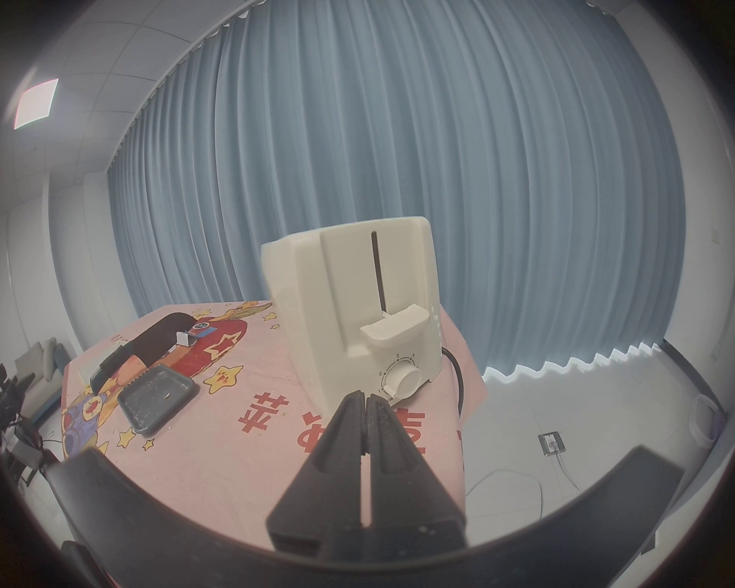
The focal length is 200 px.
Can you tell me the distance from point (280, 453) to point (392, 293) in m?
0.161

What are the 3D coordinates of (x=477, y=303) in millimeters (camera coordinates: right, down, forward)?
(542, 47, 905)

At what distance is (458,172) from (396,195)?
29.0 centimetres

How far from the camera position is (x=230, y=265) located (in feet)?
3.604

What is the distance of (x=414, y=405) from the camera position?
165mm

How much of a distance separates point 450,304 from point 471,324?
0.570 ft

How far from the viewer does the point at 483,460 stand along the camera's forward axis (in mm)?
601

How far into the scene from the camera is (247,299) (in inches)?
44.49

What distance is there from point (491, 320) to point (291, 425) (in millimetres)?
1029

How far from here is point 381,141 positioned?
720 mm

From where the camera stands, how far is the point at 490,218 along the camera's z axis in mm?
736

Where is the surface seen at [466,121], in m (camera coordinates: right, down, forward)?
(0.417, -0.731, 0.619)

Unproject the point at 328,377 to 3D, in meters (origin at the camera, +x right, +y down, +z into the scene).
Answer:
(-0.026, 0.055, 0.126)

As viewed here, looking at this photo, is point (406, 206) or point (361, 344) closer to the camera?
point (361, 344)

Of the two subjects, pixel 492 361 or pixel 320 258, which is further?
pixel 492 361

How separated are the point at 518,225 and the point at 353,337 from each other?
37.71 inches

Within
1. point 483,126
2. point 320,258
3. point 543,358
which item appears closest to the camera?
point 320,258

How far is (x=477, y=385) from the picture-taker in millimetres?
347

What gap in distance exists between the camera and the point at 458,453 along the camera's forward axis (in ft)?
0.376

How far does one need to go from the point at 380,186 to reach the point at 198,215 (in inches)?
48.44

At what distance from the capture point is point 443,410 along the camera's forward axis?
0.505 feet

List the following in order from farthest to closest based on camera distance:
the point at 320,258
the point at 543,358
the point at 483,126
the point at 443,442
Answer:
1. the point at 543,358
2. the point at 483,126
3. the point at 443,442
4. the point at 320,258

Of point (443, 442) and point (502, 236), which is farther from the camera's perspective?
point (502, 236)
